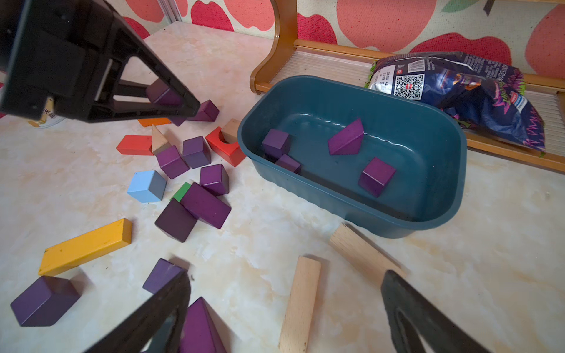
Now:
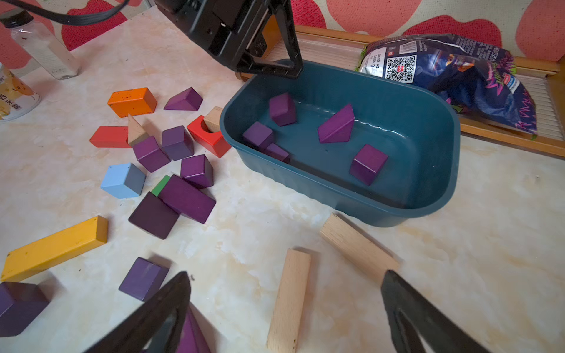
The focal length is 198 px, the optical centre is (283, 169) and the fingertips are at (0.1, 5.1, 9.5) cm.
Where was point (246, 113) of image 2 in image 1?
[261, 125]
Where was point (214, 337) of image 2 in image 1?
[229, 337]
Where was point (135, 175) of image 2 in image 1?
[157, 181]
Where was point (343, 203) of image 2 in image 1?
[352, 213]
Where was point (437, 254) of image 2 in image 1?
[444, 266]
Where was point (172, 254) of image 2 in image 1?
[190, 257]
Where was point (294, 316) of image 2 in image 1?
[304, 320]
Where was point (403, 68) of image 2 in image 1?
[412, 86]
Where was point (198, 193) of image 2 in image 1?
[215, 199]
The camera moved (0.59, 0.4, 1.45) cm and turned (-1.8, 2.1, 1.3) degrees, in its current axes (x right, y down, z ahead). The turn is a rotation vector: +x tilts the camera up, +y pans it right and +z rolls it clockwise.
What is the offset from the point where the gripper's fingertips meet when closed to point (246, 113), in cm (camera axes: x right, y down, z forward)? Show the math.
Same point in image 1: (261, 125)
Lens distortion: small
Without the rotation = (261, 125) rotated by (1.8, -2.1, -1.3) degrees = (252, 119)
Shift in x = 252 − 246 = 6 px, too small to triangulate
Estimated depth ≈ 27.3 cm
Right of the camera ≈ -5.1 cm
Down from the camera ≈ -7.2 cm
Offset = (right, down, depth) − fingertips = (-5.1, -7.2, 27.3) − (0.1, 5.1, 9.5) = (-5.2, -12.3, 17.8) cm
Between the fingers? no
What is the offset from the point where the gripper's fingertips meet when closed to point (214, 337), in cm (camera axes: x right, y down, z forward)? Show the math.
Same point in image 1: (229, 337)
Lens distortion: small
Without the rotation = (229, 337) rotated by (1.8, -2.1, -1.3) degrees = (226, 329)
Shift in x = 226 − 214 = 12 px
Pixels from centre = 226 − 283 = -57 px
Depth = (focal length × move right − pixels from centre × move ahead) / shift = (198 × 0.59 − (-57) × 1.45) / 12 = (116.82 − (-82.65)) / 12 = 199.47 / 12 = 16.6 cm
Right of the camera ≈ -5.8 cm
Down from the camera ≈ 13.1 cm
Offset = (right, down, depth) − fingertips = (-5.8, 13.1, 16.6) − (0.1, 5.1, 9.5) = (-5.9, 8.0, 7.1) cm
Between the fingers? no
